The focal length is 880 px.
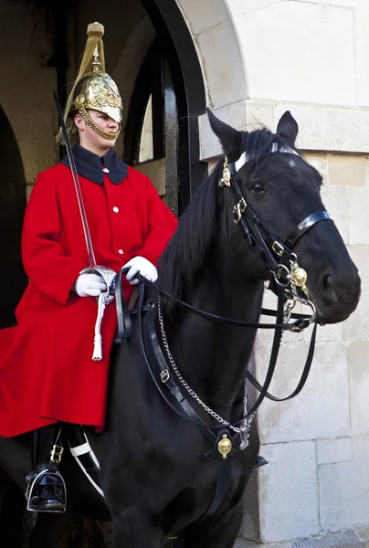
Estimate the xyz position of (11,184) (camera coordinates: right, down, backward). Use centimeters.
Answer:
(-143, -74, -726)

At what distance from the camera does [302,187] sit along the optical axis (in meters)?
2.81

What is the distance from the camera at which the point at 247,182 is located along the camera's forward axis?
115 inches

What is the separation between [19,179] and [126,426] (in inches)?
174

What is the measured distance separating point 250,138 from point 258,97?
5.13 ft

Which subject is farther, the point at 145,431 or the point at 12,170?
the point at 12,170

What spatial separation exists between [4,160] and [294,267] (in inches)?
197

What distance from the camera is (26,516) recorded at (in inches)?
187

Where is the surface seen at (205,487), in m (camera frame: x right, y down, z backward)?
(0.08, 0.75, -3.11)

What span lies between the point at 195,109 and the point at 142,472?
2244mm

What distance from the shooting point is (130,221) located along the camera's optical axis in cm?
383

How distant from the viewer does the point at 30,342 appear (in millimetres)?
3680

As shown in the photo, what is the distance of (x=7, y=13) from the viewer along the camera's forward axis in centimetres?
726

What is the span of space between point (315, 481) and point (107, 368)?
169cm

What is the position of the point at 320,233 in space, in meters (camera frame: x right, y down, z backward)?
(0.42, -0.12, -2.69)

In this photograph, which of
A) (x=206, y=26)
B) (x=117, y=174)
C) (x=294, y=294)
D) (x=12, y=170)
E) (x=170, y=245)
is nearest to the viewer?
(x=294, y=294)

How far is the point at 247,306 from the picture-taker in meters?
3.06

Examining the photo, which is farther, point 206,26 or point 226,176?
point 206,26

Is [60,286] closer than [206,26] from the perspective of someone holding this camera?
Yes

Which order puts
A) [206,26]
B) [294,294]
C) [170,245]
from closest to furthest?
[294,294]
[170,245]
[206,26]

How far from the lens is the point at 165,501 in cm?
309

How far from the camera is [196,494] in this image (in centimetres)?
309

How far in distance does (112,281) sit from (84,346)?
281 millimetres
